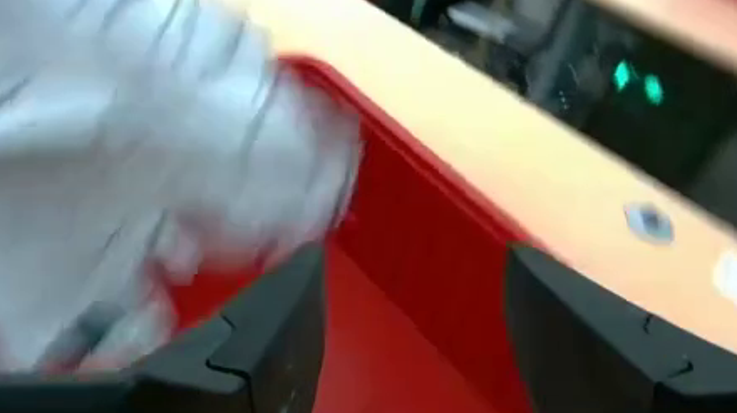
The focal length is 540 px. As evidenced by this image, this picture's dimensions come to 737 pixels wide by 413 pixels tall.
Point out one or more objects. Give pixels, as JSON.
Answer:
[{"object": "blurred cloth", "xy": [42, 124]}]

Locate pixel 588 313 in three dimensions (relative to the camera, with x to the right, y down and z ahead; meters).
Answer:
(0.030, 0.015, 0.075)

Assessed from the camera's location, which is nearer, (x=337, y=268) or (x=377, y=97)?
(x=337, y=268)

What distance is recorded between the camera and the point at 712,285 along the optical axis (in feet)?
2.466

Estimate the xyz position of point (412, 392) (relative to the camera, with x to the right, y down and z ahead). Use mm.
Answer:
(45, 190, 566)

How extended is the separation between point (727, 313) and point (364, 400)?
0.506 metres

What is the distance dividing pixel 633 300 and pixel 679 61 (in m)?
1.893

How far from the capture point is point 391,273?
61.6cm

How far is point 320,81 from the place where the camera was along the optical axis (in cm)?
59.1

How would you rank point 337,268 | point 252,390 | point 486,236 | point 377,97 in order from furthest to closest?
point 377,97
point 337,268
point 486,236
point 252,390

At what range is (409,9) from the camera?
2.187m

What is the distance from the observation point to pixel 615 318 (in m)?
0.073

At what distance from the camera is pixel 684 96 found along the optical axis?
2194mm

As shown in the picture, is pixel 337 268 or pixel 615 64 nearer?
pixel 337 268

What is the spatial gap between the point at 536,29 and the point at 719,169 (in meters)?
1.124

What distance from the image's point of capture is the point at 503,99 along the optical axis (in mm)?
990

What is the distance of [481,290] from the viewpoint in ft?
1.677

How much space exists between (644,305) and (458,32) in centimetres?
232.3
